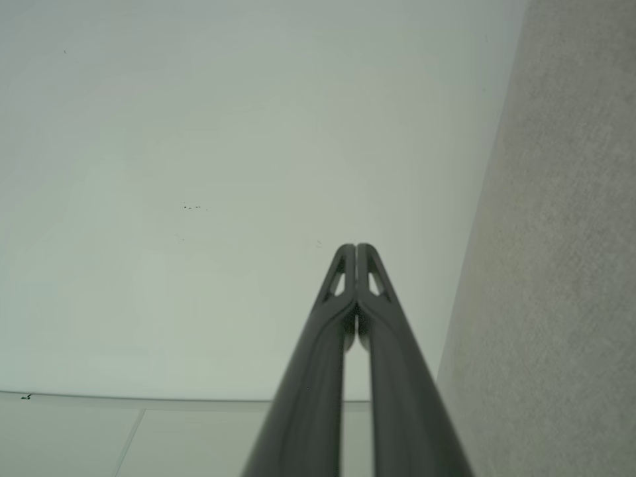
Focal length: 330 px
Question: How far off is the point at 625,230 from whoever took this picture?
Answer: About 14.5 cm

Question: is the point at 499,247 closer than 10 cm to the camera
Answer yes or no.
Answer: No

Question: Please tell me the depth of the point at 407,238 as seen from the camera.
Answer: About 64.4 cm

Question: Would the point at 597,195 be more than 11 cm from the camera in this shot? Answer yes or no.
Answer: Yes

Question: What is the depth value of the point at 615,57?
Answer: About 14.8 cm

